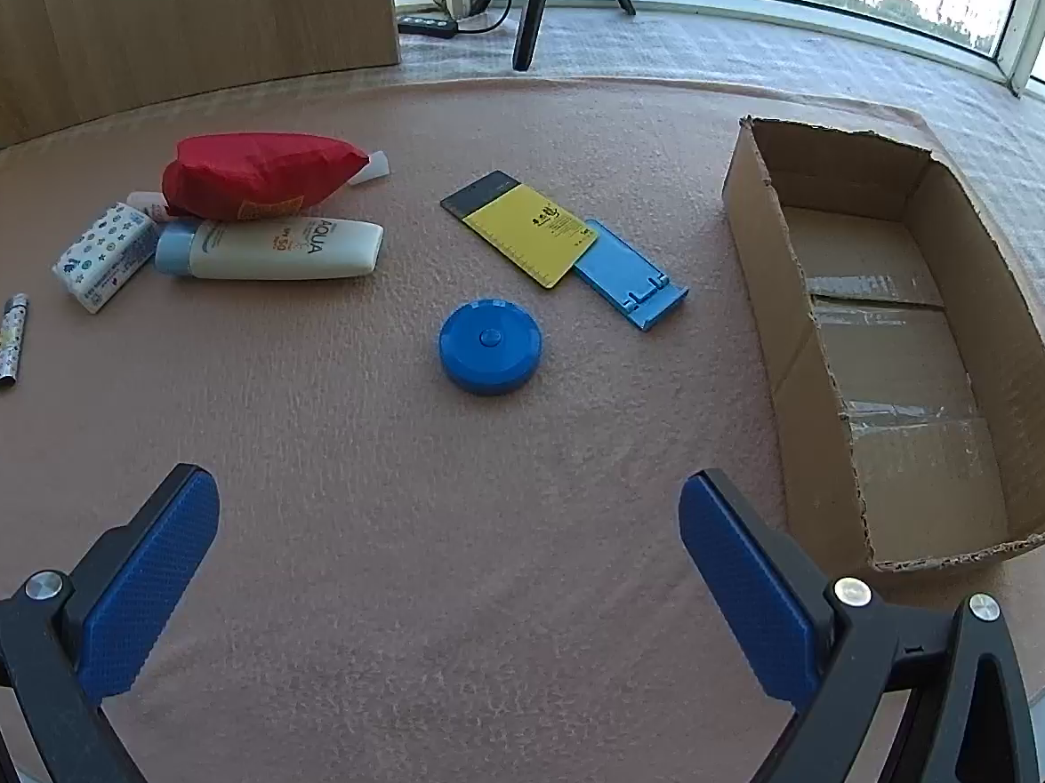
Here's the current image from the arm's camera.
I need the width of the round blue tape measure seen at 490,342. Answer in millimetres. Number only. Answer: 49
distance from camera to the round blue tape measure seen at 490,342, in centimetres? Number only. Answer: 26.3
